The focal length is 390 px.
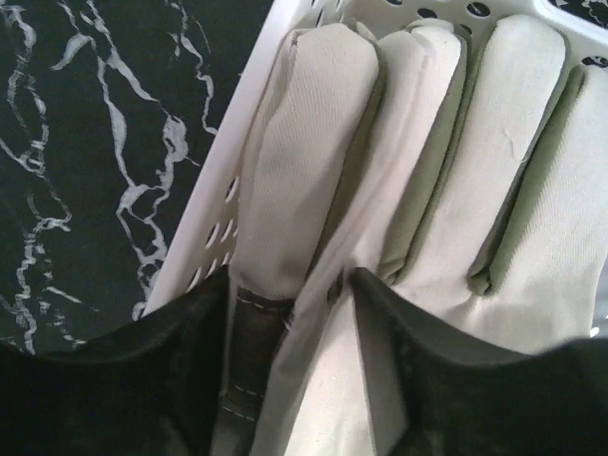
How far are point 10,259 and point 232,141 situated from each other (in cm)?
16.6

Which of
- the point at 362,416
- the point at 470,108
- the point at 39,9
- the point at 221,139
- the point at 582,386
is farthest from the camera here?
the point at 39,9

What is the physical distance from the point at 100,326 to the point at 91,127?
0.326 feet

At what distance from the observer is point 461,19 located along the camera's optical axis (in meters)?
0.128

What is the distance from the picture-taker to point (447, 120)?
0.122 metres

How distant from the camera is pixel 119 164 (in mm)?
186

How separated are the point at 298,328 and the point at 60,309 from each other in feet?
0.469

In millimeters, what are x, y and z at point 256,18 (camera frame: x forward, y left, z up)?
(176, 22, 95)

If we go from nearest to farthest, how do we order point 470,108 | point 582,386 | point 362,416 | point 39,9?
1. point 582,386
2. point 470,108
3. point 362,416
4. point 39,9

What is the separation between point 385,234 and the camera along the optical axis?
0.452ft

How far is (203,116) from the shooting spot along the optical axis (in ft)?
0.597

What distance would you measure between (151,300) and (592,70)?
15.1cm

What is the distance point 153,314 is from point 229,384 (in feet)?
0.139

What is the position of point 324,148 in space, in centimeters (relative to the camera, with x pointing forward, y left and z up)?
(10.4, -0.5, 2.1)

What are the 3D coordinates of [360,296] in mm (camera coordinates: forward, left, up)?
(128, -18, -22)

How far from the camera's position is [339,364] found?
147mm

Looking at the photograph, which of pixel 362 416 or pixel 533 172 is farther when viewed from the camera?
pixel 362 416

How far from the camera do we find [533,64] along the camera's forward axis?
4.59 inches

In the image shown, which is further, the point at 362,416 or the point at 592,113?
the point at 362,416

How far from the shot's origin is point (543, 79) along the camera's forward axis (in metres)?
0.118

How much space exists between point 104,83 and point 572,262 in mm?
210

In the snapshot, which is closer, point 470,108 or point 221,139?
point 221,139

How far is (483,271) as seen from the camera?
14.2 cm
